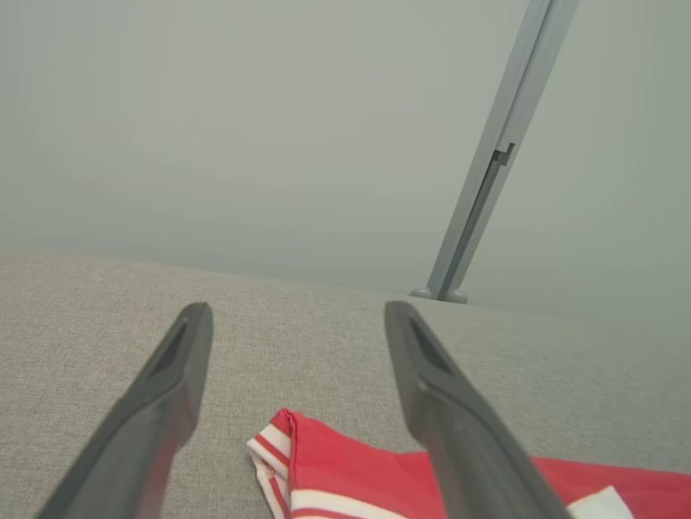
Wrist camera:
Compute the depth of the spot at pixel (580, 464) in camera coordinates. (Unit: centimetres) Roughly 27.2 cm.
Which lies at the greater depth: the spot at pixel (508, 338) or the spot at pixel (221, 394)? The spot at pixel (508, 338).
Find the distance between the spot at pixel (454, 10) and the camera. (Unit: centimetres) Roughly 61.1 cm.
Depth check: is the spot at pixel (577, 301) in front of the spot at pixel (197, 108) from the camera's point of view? No.
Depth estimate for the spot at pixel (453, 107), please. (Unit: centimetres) Roughly 66.6 cm.
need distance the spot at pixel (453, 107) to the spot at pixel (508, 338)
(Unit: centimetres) Roughly 38.9 cm.
